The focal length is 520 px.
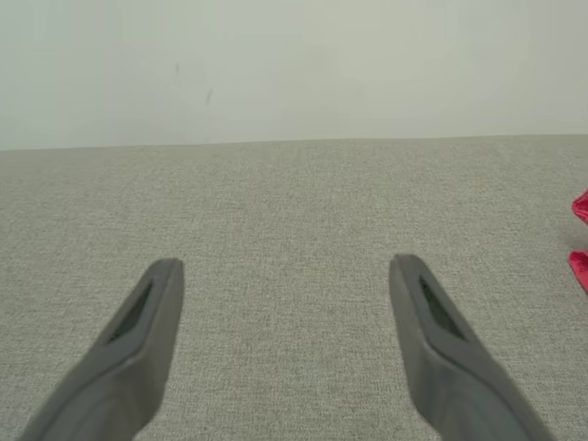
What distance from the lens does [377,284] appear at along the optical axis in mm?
276

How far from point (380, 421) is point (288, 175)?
227 millimetres

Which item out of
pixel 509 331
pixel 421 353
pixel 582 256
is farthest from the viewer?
pixel 582 256

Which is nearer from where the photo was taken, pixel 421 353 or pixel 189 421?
pixel 421 353

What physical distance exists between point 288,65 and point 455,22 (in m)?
0.189

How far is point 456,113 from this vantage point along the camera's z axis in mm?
621

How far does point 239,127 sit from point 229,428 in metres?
0.486

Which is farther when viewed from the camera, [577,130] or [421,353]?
[577,130]

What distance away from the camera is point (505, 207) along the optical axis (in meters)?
0.342

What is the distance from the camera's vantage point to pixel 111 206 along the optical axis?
1.196 ft

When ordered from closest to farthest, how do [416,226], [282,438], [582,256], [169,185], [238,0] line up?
[282,438]
[582,256]
[416,226]
[169,185]
[238,0]

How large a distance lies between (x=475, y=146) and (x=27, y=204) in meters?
0.359

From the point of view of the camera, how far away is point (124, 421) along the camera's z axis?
0.077m

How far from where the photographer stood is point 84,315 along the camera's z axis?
0.871 ft

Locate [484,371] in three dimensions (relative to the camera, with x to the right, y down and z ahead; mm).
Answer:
(29, 23, 78)

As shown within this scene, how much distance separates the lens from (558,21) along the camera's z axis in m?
0.563

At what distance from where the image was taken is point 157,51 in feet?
2.013

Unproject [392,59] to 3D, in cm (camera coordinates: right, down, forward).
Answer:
(11.2, -18.2, 59.7)

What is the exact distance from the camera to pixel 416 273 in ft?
0.330

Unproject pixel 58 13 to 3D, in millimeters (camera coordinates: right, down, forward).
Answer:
(-264, -233, 602)

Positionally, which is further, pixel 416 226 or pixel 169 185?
pixel 169 185

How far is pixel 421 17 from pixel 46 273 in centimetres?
46.7

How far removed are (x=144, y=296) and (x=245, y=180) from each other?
0.301 meters
